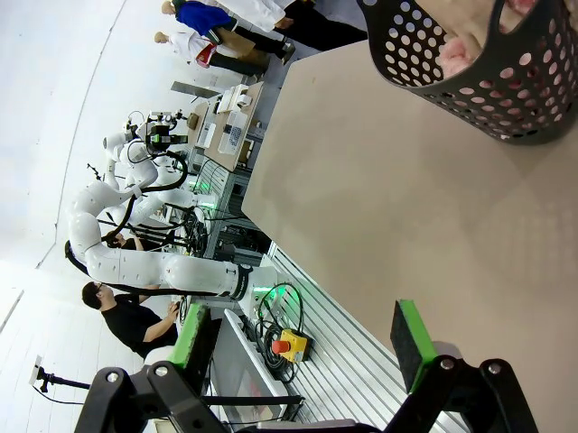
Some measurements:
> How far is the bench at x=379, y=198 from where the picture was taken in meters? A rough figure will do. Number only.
0.6
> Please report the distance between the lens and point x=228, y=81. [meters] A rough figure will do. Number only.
3.9
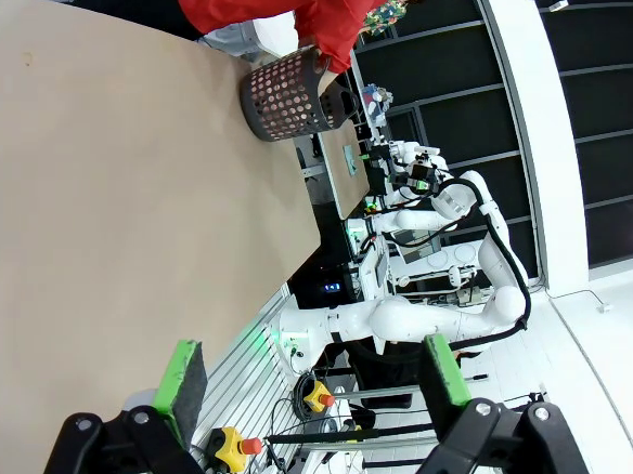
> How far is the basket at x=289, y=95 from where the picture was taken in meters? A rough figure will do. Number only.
0.9
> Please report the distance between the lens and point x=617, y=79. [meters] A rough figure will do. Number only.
3.6
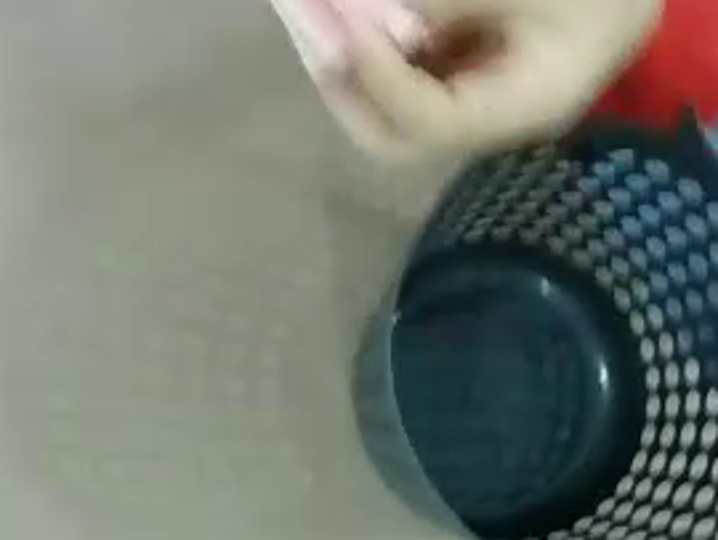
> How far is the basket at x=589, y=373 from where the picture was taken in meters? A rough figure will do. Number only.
0.7
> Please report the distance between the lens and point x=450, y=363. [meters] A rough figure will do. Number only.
0.6
